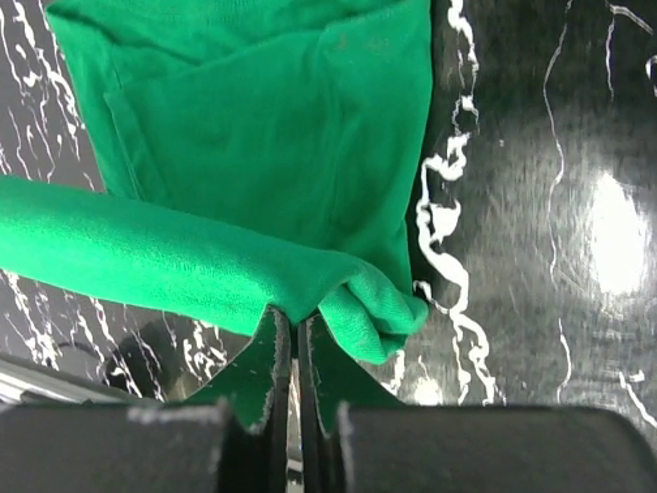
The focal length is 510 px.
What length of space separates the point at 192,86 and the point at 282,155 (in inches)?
2.72

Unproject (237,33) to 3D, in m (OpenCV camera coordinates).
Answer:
(-0.048, -0.113, 0.269)

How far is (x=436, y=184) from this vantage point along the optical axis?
0.855ft

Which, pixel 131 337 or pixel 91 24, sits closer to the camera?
pixel 91 24

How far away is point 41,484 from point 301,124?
0.26 meters

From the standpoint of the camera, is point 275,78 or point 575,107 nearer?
point 575,107

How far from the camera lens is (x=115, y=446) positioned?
3.1cm

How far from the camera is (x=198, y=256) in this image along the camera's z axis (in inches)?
6.47

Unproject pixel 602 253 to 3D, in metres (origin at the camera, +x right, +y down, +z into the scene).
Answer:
(0.124, 0.003, 0.237)

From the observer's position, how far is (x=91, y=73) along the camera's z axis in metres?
0.33

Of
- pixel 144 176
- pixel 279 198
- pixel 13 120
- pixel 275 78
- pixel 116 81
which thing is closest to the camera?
pixel 275 78

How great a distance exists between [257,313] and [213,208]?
189mm

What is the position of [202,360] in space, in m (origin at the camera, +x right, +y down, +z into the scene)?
(-0.105, 0.095, 0.419)

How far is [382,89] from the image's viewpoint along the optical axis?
0.807 ft

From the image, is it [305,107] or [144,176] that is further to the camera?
[144,176]

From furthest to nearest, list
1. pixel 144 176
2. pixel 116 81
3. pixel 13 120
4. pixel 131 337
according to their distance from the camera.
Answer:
1. pixel 131 337
2. pixel 13 120
3. pixel 144 176
4. pixel 116 81

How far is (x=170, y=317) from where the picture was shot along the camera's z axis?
0.42m

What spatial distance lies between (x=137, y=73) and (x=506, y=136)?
0.736 feet

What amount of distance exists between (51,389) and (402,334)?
497mm

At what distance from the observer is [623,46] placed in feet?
0.66

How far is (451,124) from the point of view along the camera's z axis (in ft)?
0.80

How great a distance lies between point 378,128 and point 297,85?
4.9 centimetres

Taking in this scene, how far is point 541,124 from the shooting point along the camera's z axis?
22.6 centimetres
